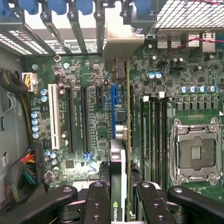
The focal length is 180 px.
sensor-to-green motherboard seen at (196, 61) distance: 25.8 cm
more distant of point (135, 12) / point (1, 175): Point (1, 175)
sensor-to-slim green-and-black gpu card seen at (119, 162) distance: 13.2 cm
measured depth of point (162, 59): 25.3 cm
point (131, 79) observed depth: 25.4 cm
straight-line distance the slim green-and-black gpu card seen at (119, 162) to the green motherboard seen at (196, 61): 20.1 cm
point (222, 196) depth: 27.6 cm
